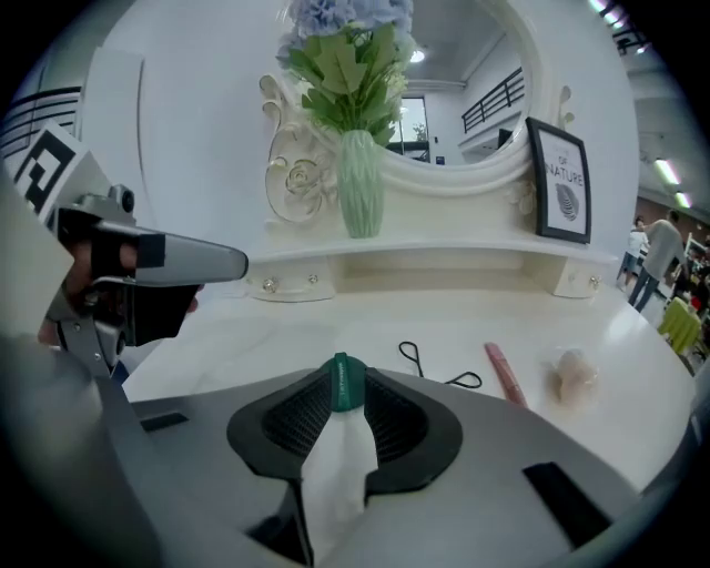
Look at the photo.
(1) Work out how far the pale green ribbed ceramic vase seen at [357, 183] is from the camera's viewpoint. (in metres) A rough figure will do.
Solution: About 0.17 m.
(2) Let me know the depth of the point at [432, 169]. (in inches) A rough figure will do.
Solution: About 9 in.
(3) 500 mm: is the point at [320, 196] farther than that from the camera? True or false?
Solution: False.
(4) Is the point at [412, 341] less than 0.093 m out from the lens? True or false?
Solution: False.
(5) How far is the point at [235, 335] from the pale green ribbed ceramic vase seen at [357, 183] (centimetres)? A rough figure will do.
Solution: About 26 cm.
